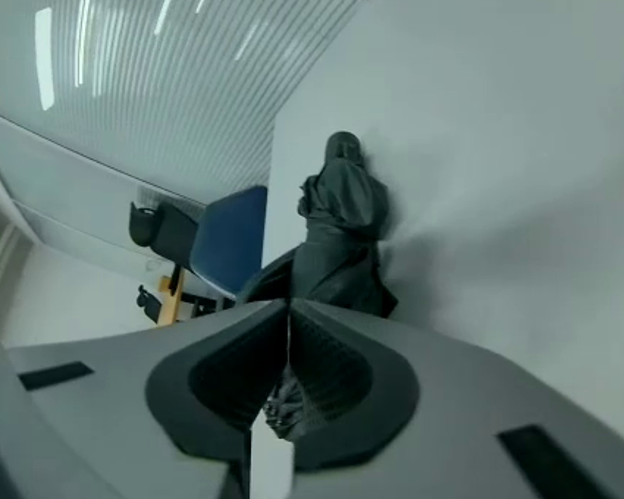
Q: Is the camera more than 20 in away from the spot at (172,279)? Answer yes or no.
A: yes
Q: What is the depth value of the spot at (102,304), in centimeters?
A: That's 199.6 cm.
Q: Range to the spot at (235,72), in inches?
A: Looks like 17.3 in.
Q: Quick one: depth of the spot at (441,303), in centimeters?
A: The spot at (441,303) sits about 18.0 cm away.
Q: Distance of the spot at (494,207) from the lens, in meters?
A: About 0.151 m from the camera.
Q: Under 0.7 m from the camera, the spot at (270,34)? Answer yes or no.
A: yes
